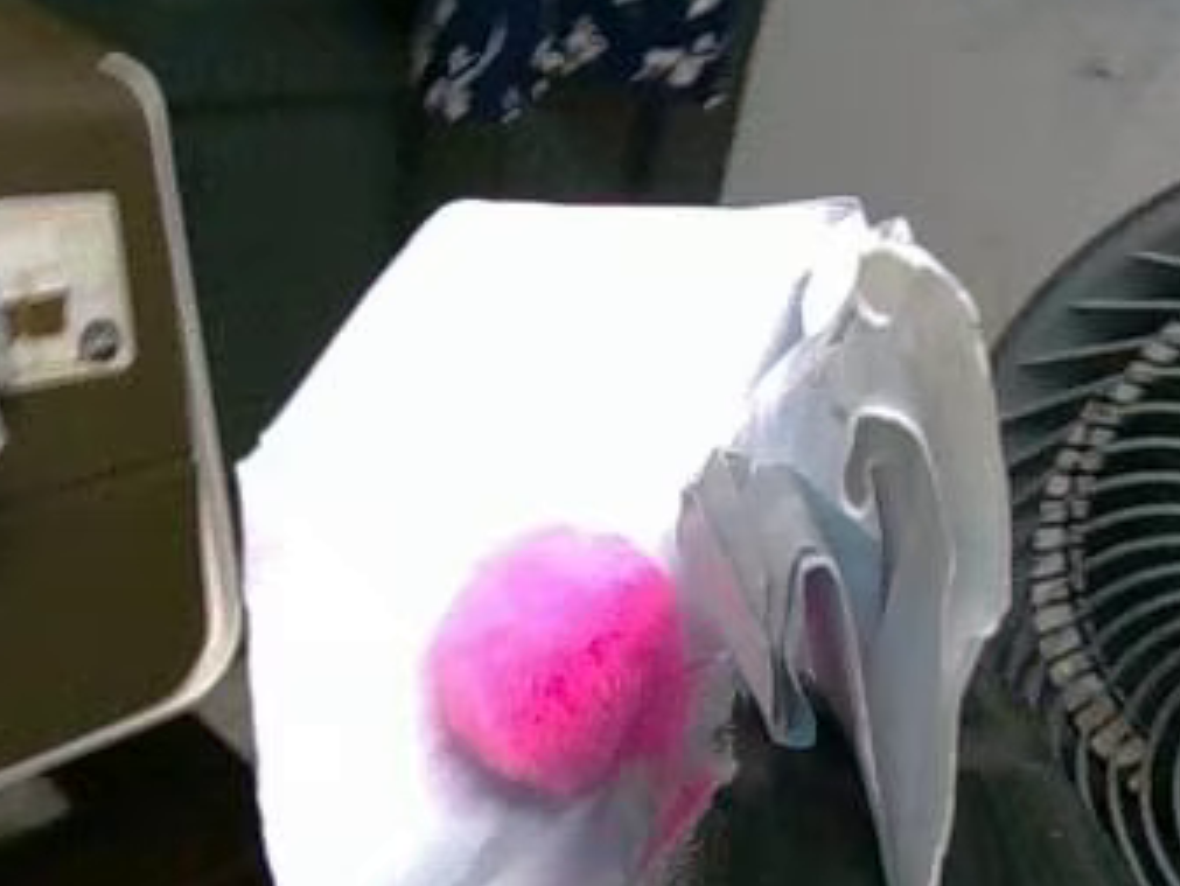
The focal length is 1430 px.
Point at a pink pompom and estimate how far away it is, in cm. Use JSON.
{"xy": [558, 653], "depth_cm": 11.2}
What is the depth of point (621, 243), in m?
0.131
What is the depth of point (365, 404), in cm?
12.0
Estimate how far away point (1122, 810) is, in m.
0.448
